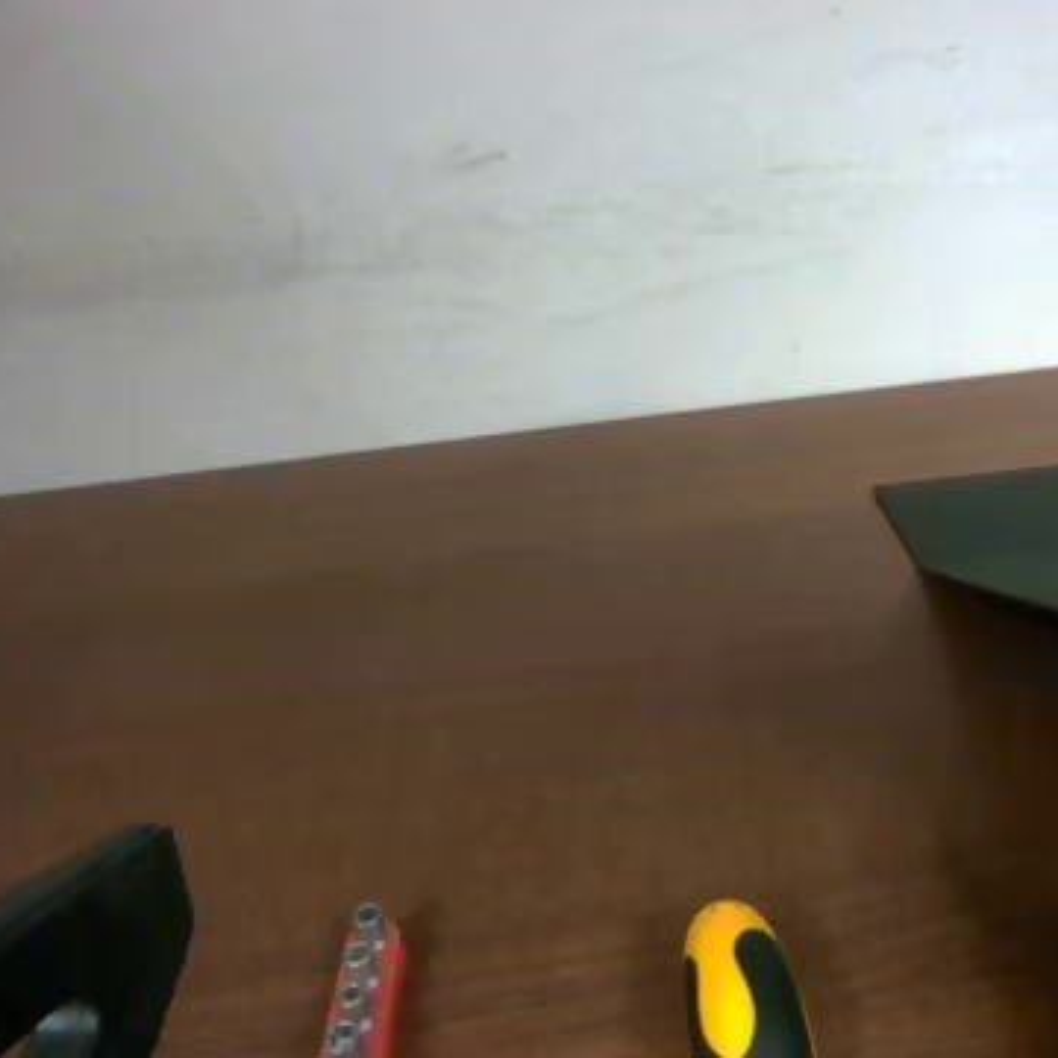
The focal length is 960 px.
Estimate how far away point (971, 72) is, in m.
0.553
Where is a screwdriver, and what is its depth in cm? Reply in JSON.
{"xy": [742, 953], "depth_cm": 24.6}
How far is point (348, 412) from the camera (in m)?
0.626
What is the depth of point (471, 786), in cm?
35.4
